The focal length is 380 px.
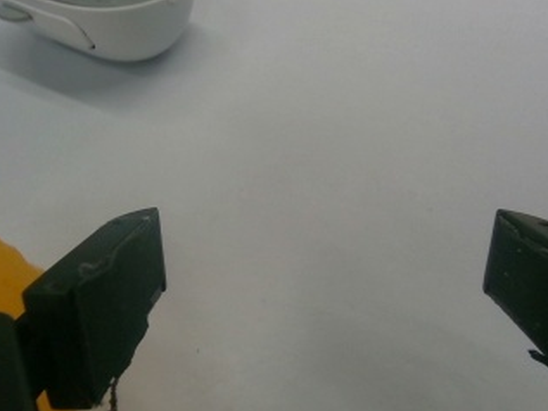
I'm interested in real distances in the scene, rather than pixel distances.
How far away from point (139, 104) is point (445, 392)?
0.699ft

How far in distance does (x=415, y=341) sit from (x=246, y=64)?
18.7 cm

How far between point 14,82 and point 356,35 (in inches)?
8.71

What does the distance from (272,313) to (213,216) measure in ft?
0.181

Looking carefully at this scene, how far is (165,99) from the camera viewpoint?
0.226 metres

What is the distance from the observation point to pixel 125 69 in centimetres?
24.1

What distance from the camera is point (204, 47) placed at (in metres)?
0.251

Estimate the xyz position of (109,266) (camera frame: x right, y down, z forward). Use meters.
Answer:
(-0.031, 0.012, 0.072)

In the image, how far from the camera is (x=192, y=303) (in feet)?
0.532

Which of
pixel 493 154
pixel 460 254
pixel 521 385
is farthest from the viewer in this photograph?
pixel 493 154

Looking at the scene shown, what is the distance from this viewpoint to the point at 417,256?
16.9 centimetres

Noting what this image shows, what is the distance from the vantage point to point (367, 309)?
158mm

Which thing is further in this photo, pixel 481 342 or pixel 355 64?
pixel 355 64

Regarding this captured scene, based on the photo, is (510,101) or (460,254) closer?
(460,254)

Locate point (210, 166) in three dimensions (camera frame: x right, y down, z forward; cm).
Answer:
(-3.3, -2.0, 20.0)

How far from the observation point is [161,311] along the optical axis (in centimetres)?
16.0

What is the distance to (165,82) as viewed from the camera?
0.234 metres

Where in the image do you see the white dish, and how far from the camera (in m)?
(99,25), 0.192 m
